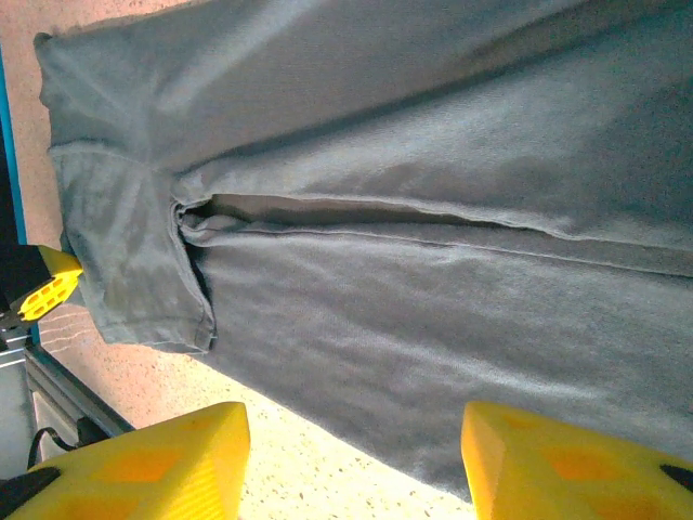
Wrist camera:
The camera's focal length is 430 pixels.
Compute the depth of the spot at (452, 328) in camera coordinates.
The depth is 19.0 centimeters.
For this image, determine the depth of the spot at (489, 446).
About 7.6 centimeters from the camera.
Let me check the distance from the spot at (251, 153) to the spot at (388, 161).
My estimate is 9.4 centimeters.
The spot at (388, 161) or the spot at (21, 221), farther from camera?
It would be the spot at (21, 221).
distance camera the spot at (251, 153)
I'd say 24.9 centimeters.
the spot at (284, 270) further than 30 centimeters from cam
no
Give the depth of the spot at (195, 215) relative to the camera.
It's roughly 29.1 centimeters from the lens.
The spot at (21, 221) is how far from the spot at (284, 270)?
50.2 centimeters or so.
